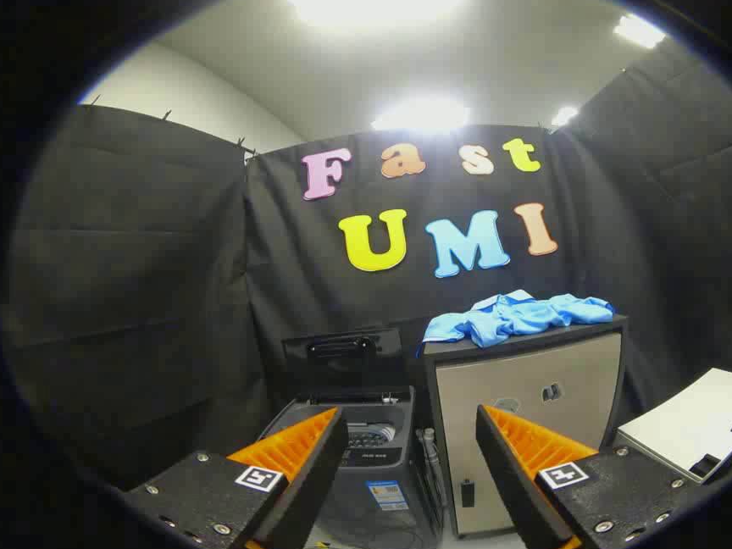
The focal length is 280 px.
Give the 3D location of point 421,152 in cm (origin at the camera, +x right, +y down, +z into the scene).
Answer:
(27.0, -76.4, 135.6)

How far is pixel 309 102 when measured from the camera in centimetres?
221.6

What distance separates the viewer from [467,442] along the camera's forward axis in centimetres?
40.1

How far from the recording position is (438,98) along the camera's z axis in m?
2.143

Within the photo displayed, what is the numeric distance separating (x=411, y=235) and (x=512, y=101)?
2.210m

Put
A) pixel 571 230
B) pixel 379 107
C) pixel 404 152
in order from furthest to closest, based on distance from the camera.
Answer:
1. pixel 379 107
2. pixel 404 152
3. pixel 571 230

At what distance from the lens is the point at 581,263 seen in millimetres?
1095

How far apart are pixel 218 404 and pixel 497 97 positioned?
10.805ft

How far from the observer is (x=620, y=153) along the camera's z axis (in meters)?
0.748

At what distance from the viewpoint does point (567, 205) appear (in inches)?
45.57

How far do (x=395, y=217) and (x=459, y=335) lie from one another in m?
0.953

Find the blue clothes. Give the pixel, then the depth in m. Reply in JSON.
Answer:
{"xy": [514, 316], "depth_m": 0.439}

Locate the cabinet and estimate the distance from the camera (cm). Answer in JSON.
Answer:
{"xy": [535, 402], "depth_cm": 37.4}

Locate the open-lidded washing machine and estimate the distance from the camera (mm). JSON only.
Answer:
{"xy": [367, 463], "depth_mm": 453}

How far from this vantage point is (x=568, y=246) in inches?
44.33

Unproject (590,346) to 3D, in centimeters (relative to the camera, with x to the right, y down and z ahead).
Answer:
(38.0, 13.8, 34.4)

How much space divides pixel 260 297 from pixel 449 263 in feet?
2.936

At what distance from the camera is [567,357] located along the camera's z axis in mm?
358

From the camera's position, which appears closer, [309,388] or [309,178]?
[309,388]

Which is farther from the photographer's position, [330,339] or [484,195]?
[484,195]
